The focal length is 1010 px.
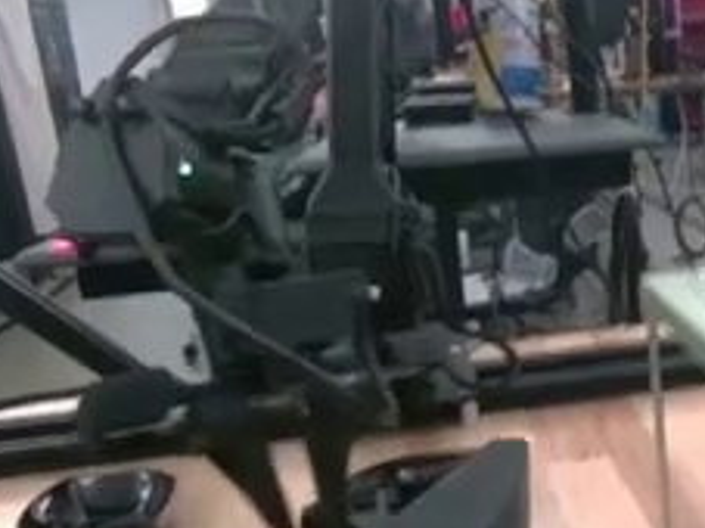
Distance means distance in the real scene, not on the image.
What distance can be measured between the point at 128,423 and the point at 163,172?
117 mm

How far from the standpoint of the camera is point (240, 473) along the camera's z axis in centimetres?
51.0

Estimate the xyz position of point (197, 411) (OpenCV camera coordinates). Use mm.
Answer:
(-71, 71, 506)

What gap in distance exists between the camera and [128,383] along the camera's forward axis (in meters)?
0.50

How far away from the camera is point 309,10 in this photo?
1.986 ft

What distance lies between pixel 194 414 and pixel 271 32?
0.21 metres

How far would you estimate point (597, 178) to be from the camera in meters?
1.39

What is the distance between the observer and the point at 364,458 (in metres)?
0.71

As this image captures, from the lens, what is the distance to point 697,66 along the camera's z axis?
445.8cm

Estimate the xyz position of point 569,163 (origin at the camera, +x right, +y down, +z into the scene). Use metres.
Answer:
(0.303, -0.141, 1.385)

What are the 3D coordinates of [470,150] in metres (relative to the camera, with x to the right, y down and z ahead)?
(0.170, -0.159, 1.432)

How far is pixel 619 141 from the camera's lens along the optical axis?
4.441 ft

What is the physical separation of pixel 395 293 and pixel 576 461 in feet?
0.60

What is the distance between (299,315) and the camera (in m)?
0.48

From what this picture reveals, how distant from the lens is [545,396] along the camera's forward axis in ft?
2.48
